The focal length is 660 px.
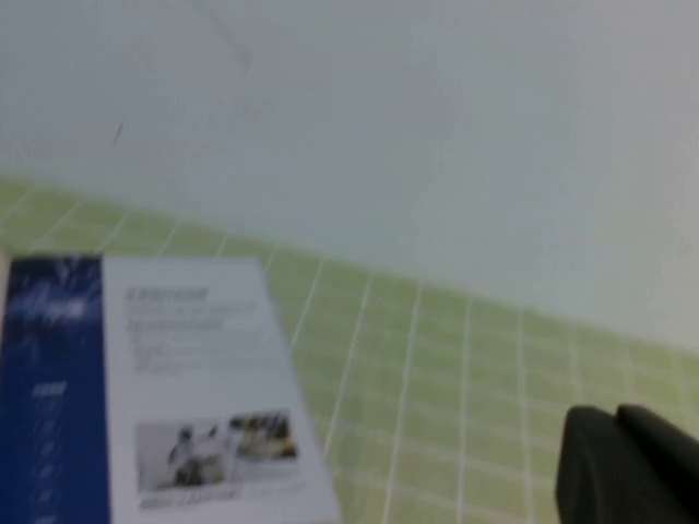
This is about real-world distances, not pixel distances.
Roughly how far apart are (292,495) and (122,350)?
0.175 m

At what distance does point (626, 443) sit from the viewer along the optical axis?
0.324 ft

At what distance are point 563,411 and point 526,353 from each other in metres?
0.067

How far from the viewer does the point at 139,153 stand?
2.100ft

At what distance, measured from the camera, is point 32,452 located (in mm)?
422

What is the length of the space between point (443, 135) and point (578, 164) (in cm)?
11.5

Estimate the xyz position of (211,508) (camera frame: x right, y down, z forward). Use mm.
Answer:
(-85, 144, 415)

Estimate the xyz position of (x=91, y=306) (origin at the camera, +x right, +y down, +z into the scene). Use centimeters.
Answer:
(-20.6, 2.4, 53.5)

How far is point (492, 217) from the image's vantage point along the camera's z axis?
605mm

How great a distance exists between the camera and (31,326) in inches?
19.88

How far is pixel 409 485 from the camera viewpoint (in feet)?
1.504

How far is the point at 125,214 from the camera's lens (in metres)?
0.650

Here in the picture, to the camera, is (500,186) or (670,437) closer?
(670,437)

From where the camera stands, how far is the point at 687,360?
2.076 ft

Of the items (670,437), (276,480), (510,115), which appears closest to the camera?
(670,437)

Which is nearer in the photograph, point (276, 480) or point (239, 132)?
point (276, 480)

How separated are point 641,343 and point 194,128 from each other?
0.468m

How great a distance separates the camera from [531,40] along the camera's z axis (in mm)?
512

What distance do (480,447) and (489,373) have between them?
0.275 feet

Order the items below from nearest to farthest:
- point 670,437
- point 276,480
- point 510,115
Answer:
point 670,437, point 276,480, point 510,115

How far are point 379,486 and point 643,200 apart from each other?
0.331 metres

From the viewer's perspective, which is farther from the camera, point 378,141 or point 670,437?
point 378,141

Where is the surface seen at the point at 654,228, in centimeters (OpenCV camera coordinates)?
(26.7, -4.2, 58.1)
